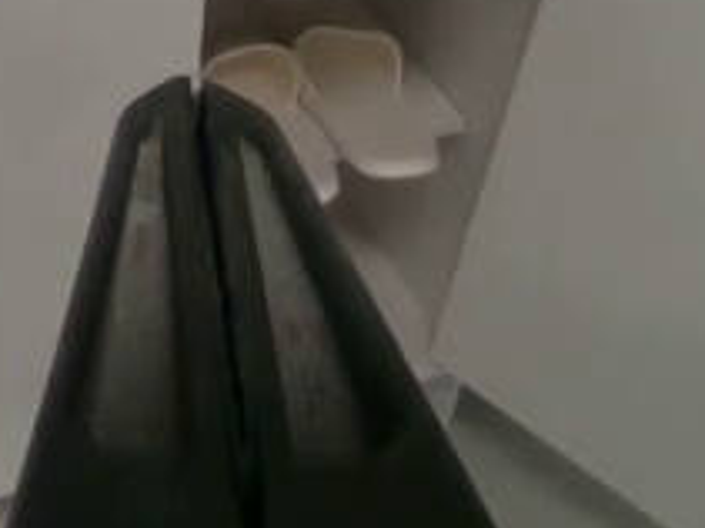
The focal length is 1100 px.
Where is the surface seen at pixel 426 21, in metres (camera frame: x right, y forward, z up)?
(0.058, 0.956, 0.207)

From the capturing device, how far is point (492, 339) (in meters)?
1.005

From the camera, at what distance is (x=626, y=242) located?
2.804 ft

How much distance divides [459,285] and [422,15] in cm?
23.5

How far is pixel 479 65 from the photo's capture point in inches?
35.42

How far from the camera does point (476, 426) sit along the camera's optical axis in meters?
1.249

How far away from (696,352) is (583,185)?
0.143 m

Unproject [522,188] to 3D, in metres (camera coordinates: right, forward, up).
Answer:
(0.124, 0.888, 0.060)

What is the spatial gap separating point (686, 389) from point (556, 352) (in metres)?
0.108

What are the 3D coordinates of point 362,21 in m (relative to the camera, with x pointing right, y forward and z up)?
(0.006, 1.020, 0.223)

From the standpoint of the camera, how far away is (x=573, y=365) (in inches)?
37.75

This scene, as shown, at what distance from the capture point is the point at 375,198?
3.658 feet

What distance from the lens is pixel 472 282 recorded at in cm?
97.9

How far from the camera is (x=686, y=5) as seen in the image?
728 millimetres

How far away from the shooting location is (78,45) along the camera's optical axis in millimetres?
602
